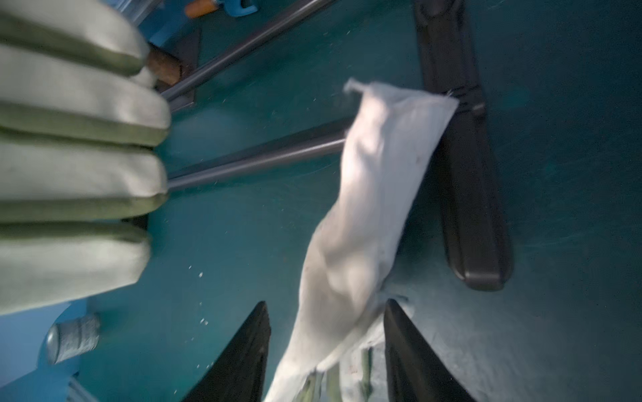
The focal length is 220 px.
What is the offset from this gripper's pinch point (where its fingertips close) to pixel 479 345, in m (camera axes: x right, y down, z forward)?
(0.117, 0.056, 0.071)

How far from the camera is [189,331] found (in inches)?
13.55

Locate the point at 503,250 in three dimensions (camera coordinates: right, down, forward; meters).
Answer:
(0.113, 0.035, 0.139)

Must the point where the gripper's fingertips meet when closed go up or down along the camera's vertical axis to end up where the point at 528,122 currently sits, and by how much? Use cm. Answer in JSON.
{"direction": "up", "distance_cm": 9.6}

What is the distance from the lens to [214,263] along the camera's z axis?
331 millimetres

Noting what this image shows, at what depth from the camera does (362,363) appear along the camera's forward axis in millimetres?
200

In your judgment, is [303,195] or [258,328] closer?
[258,328]

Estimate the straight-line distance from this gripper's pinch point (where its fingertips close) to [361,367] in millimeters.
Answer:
147

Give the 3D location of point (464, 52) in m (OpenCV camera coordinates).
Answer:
(0.107, -0.094, 0.166)

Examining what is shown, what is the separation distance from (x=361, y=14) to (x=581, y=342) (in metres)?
0.31

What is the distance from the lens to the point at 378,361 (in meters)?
0.20

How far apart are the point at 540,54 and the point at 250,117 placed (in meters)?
0.31

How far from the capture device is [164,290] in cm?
39.3

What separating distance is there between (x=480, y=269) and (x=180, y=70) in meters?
0.53

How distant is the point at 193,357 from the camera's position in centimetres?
33.3

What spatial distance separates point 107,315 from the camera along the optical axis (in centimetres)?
50.4

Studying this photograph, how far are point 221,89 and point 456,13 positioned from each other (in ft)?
1.10

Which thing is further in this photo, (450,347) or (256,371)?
(450,347)

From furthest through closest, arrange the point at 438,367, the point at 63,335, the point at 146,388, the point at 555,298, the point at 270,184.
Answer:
the point at 63,335 > the point at 146,388 > the point at 270,184 > the point at 555,298 > the point at 438,367

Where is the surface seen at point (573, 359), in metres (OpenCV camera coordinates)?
(0.158, 0.099, 0.141)

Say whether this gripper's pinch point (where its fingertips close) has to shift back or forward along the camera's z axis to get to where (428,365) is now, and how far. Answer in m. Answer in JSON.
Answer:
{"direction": "back", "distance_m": 0.031}

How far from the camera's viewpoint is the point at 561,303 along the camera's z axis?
0.15 metres

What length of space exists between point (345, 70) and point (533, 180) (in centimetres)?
19.4

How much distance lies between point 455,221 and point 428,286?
6.3cm

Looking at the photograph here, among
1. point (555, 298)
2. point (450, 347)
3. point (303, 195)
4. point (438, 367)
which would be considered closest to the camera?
point (438, 367)

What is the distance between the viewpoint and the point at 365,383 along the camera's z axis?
0.650 feet
